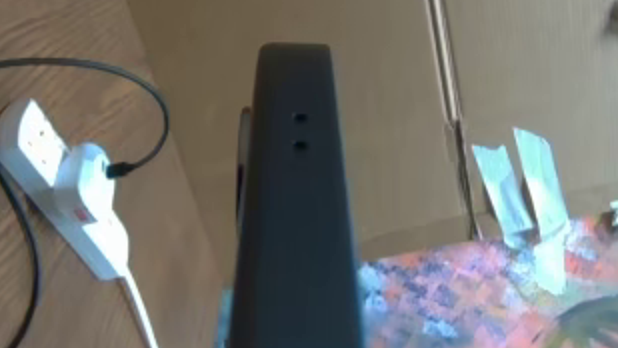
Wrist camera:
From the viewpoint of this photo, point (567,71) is 100cm away.
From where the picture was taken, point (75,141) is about 65cm away.
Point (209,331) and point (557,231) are 61cm apart.
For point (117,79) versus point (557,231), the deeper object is point (557,231).
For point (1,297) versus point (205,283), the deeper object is point (205,283).
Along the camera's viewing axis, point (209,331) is 97cm out.
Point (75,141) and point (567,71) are 74cm apart.
